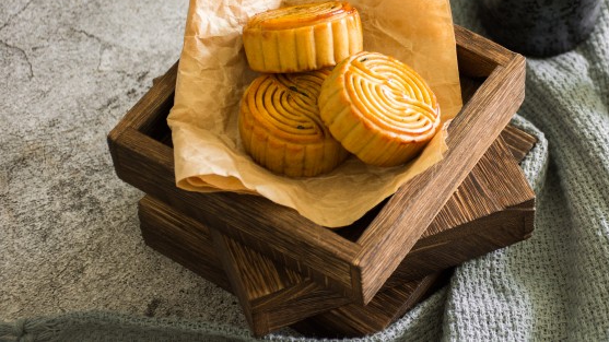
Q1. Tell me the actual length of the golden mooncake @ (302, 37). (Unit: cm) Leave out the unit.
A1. 5.1

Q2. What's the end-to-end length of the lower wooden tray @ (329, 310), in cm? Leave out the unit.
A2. 17.6

